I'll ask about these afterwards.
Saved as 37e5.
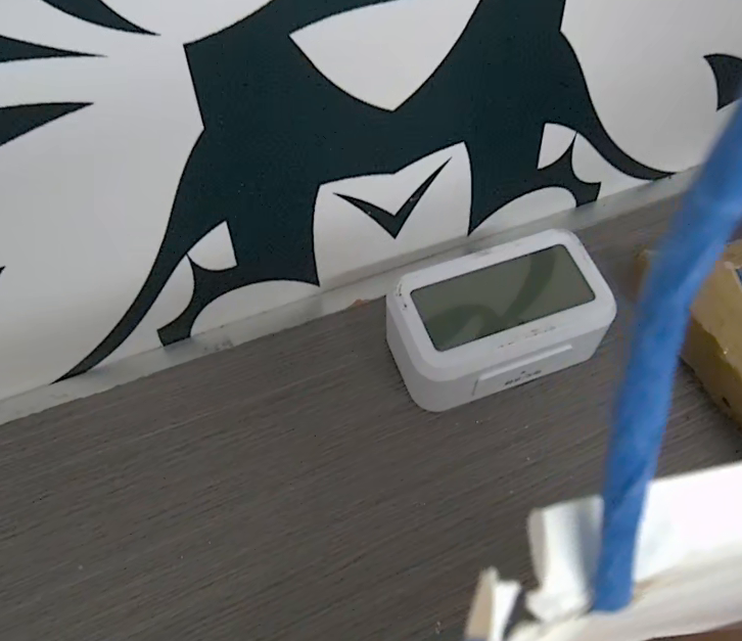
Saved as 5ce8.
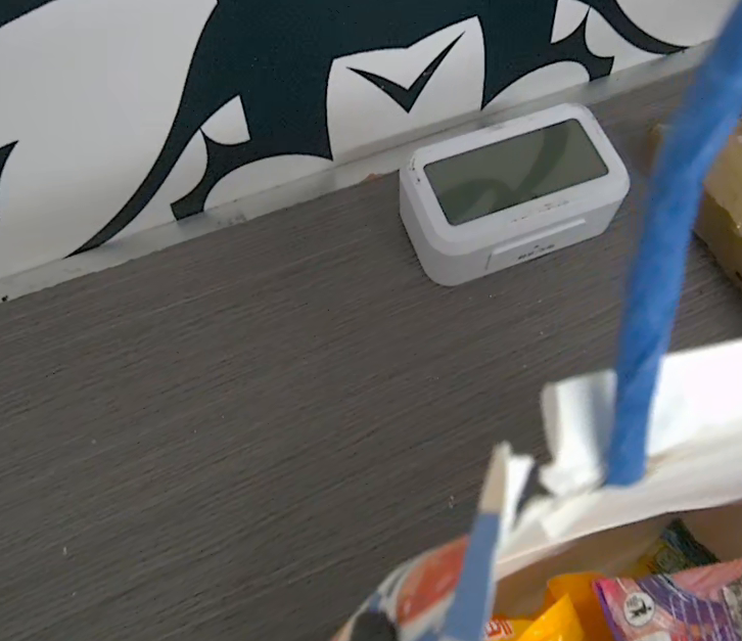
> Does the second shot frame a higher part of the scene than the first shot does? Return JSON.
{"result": "no"}
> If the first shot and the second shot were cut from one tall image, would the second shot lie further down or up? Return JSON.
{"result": "down"}
